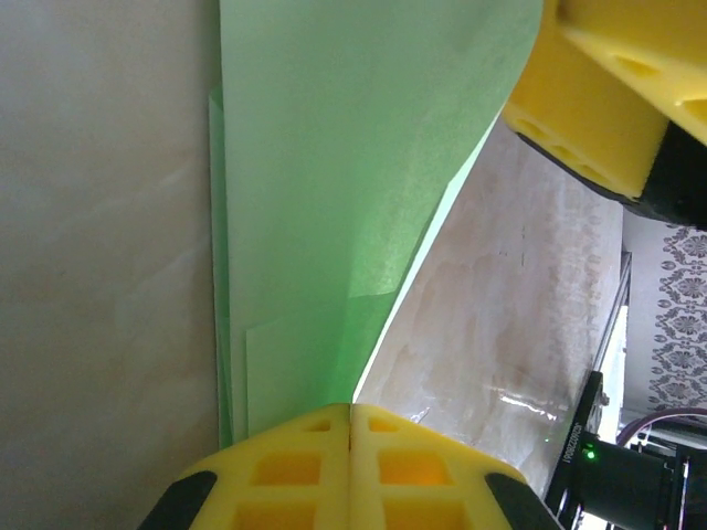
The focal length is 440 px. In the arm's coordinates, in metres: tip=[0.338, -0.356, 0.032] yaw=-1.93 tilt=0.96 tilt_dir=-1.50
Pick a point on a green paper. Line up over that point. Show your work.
Green paper: pixel (359, 104)
Where the gripper would land: (300, 409)
Offset right in the image ≈ 0.004 m
Offset up in the image ≈ 0.069 m
Image right, in the arm's axes = (cos(yaw), sin(yaw)) = (cos(-1.93), sin(-1.93)) = (-0.352, -0.936)
Image up, in the arm's axes = (-sin(yaw), cos(yaw)) = (0.936, -0.352)
Move = offset right × image right + offset up × image up = 0.004 × (-0.352, -0.936) + 0.069 × (0.936, -0.352) = (0.063, -0.028) m
New position = tip + move = (0.338, -0.356) + (0.063, -0.028) = (0.401, -0.384) m
Distance to move = √(0.063² + (-0.028)²) = 0.069 m
Already lined up (within 0.02 m)? 0.069 ≥ 0.02, so no
